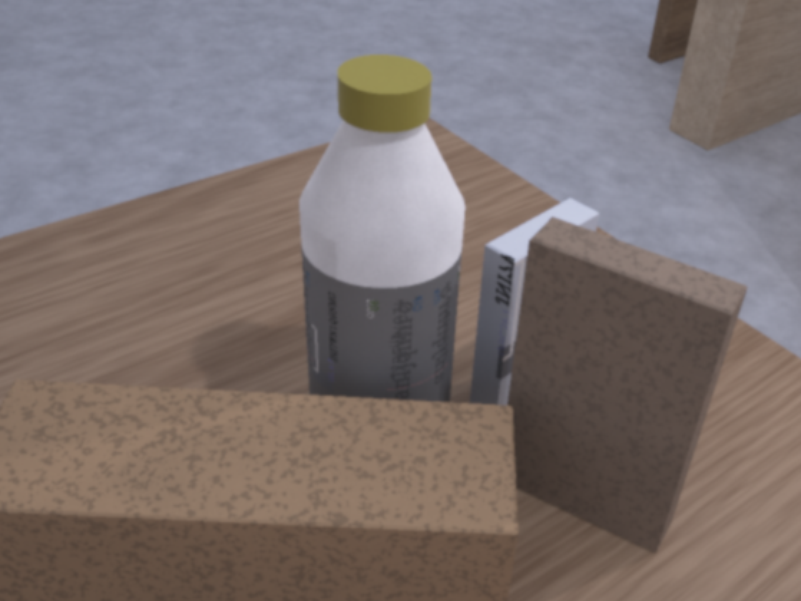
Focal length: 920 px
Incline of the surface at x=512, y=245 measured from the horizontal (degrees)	0
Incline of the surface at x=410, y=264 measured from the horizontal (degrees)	90
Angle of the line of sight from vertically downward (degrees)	52
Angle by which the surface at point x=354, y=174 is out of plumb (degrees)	27
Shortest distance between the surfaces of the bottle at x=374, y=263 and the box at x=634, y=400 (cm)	3
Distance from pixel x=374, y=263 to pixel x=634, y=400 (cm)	10
